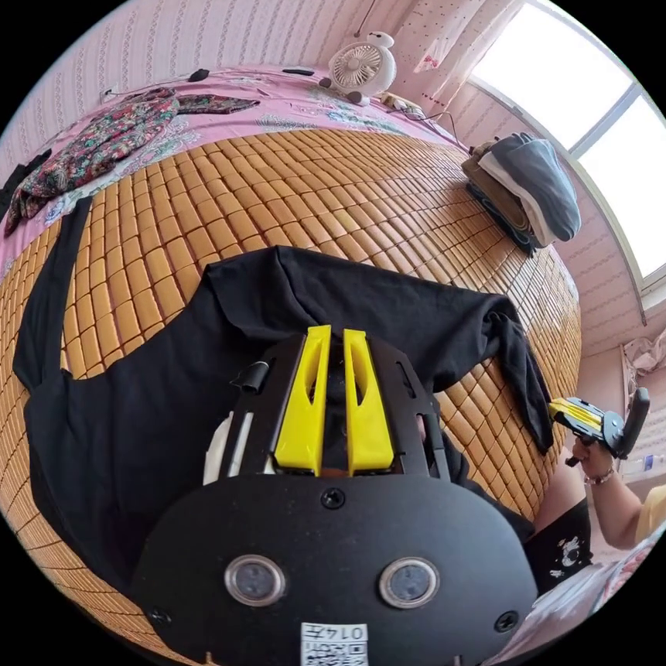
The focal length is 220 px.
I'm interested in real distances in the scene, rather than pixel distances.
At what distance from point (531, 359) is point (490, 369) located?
0.123 meters

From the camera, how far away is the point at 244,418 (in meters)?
0.072

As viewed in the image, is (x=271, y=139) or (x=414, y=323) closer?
(x=414, y=323)

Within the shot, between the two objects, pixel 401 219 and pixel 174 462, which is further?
pixel 401 219

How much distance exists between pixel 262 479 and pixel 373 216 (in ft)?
0.969

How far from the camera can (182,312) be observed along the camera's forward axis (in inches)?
6.32

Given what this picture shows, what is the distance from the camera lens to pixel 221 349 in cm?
16.1

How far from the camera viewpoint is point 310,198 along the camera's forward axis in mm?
241

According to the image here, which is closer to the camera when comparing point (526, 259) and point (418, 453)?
point (418, 453)

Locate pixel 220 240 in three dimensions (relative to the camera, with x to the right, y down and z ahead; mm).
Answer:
(-114, -92, 191)

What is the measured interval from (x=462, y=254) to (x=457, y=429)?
0.853 feet

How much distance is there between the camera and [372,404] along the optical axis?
3.08 inches

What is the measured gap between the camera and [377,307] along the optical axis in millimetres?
212

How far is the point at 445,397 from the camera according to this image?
0.204 metres

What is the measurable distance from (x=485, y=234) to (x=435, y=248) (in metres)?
0.197

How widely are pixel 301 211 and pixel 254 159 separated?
134 millimetres

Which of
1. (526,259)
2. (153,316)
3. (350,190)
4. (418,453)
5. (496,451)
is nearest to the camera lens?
(418,453)

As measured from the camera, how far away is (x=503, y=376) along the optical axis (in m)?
0.236

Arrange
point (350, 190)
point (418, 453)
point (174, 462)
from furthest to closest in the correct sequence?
point (350, 190)
point (174, 462)
point (418, 453)

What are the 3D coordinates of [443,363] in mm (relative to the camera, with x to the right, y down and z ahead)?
(106, 30, 193)

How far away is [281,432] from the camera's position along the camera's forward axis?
0.069m

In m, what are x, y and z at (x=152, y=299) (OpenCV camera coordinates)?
(-0.163, -0.029, 0.157)

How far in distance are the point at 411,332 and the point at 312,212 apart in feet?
0.591
